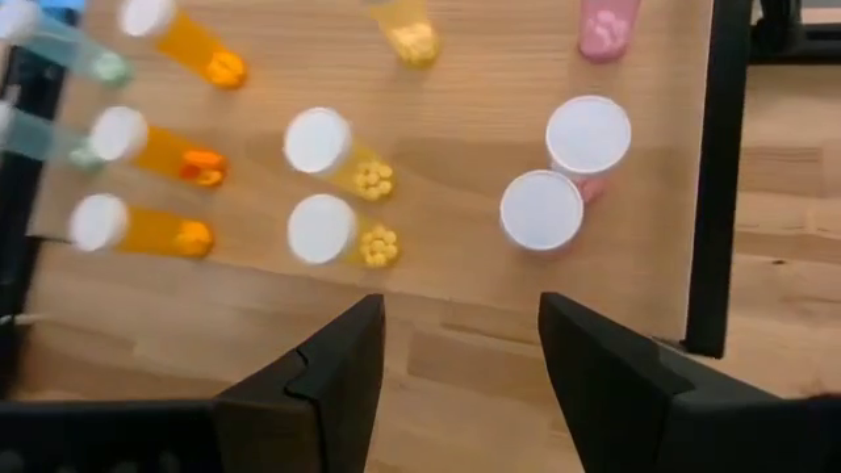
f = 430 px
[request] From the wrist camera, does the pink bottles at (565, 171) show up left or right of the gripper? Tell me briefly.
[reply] Right!
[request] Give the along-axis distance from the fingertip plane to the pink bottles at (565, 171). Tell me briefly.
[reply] Still 0.043 m.
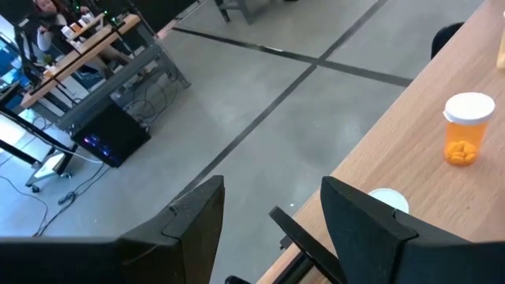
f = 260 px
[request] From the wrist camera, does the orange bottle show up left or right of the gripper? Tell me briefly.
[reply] Right!
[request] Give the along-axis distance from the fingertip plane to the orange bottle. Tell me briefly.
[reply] Still 0.078 m.
